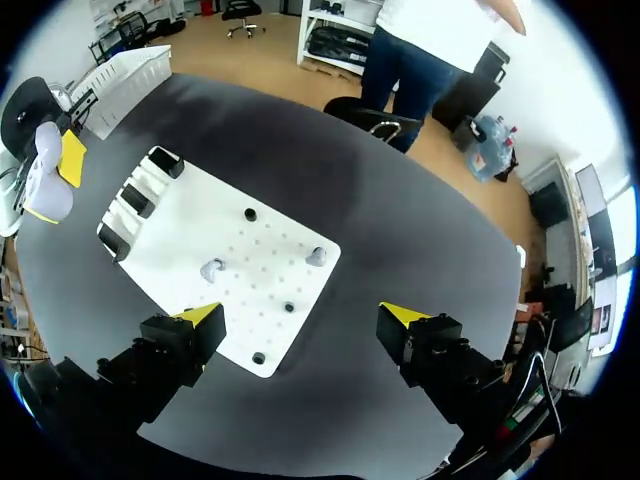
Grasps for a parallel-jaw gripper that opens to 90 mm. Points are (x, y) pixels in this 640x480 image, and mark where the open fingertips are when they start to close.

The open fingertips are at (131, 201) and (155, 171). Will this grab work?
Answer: No

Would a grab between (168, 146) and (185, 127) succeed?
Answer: No

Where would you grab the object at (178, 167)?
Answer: [[160, 181], [181, 156]]

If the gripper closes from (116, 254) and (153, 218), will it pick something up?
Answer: No

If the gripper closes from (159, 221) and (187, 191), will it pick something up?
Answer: No

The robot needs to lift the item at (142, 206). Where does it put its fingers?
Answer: [[133, 232], [175, 197]]

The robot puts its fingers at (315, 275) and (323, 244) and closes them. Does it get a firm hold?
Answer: Yes

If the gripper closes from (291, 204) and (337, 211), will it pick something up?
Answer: No

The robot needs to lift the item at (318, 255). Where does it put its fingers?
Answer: [[301, 247], [331, 272]]

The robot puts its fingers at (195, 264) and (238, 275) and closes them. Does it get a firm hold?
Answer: Yes

